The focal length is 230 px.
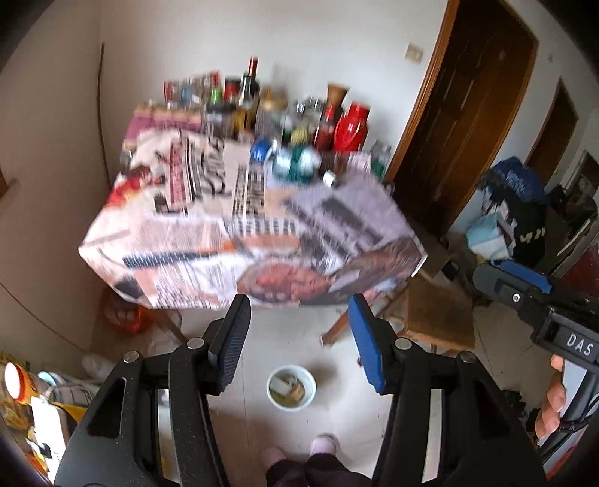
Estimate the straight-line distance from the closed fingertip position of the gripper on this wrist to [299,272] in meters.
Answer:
0.310

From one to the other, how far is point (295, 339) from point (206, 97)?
1.149 metres

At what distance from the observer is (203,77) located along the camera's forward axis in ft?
2.322

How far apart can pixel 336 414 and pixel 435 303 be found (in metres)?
0.638

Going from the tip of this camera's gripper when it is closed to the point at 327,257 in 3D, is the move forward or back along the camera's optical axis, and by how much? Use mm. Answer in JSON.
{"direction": "forward", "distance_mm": 301}

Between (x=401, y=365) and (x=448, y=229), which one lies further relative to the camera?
(x=448, y=229)

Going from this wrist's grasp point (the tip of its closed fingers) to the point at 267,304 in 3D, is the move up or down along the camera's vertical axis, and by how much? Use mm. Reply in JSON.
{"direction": "down", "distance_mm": 113}

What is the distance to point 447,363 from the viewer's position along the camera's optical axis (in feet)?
0.198

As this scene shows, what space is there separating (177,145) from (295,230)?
427 mm

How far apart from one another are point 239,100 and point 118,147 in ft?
2.340

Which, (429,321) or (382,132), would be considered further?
(382,132)

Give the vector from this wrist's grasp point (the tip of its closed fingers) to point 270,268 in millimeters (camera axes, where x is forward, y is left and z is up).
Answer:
(290, 54, -16)

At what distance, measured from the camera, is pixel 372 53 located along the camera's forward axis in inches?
28.14

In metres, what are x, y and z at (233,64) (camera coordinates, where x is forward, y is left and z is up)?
(0.703, 0.271, 0.717)

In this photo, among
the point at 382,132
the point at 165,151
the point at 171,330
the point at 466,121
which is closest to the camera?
the point at 165,151

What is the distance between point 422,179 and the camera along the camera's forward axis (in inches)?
71.96

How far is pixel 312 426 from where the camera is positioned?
74.8cm

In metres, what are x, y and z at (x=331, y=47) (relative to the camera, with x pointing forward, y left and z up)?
(0.695, -0.130, 0.799)

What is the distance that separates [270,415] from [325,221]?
835 mm

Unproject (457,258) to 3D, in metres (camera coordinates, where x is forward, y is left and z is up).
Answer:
(1.469, -1.212, -0.130)

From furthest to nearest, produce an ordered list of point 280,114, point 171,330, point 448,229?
point 448,229 → point 171,330 → point 280,114

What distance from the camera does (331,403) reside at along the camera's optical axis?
0.833 metres

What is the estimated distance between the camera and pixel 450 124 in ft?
4.560

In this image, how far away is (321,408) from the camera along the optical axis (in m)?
0.813

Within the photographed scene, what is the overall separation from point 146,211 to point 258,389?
2.708 ft

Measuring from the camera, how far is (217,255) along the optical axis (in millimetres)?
390
